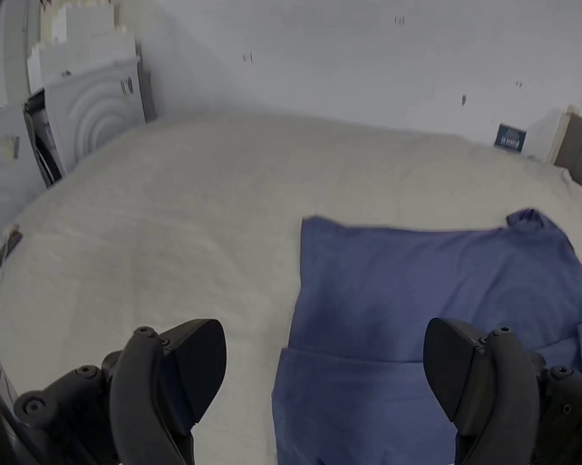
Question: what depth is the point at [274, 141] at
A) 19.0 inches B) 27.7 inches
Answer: B

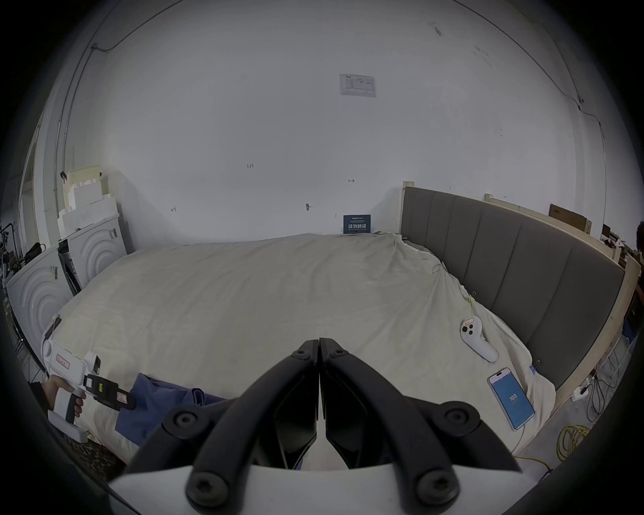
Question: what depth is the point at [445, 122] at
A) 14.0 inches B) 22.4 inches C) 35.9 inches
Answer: C

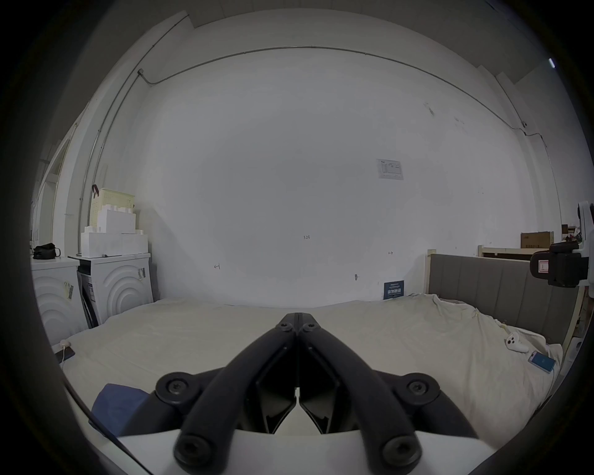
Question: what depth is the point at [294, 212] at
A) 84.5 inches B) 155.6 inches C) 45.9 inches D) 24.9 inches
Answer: C

